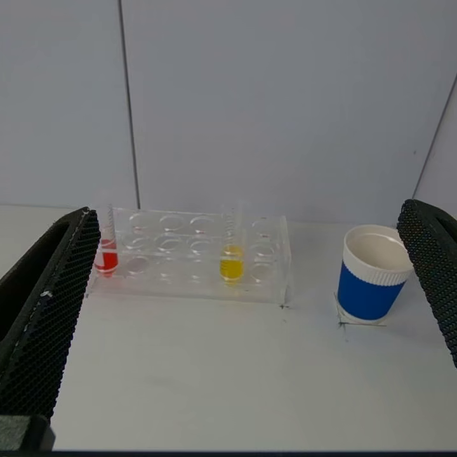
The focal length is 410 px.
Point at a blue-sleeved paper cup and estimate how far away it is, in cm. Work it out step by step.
Pixel: (376, 265)
Edge pixels: (368, 323), (382, 226)
Size in the image = sqrt((382 - 368)^2 + (323 - 226)^2) = 98 px
Actual size: about 10.9 cm
Depth = focal length * actual size / size in the image = 410 * 10.9 / 98 = 45.6 cm
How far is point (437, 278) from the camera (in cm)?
10.3
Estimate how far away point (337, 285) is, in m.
0.512
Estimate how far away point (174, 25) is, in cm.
46.7
